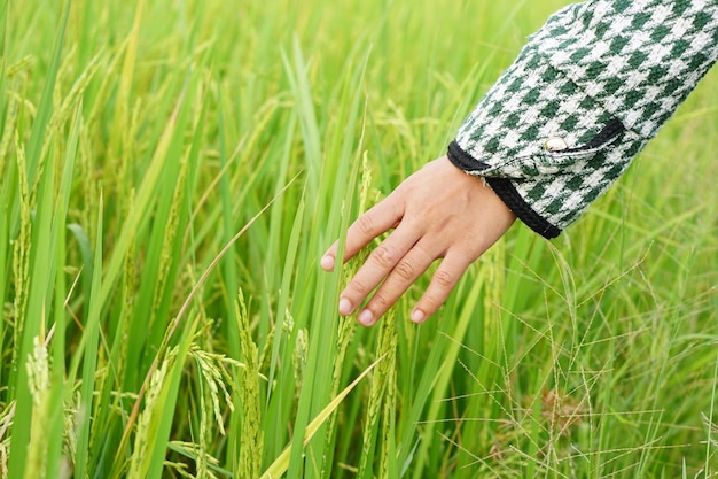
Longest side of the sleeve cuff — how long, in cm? Probably 12.5 cm.
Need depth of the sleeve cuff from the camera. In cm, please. Estimated at 107.4 cm.
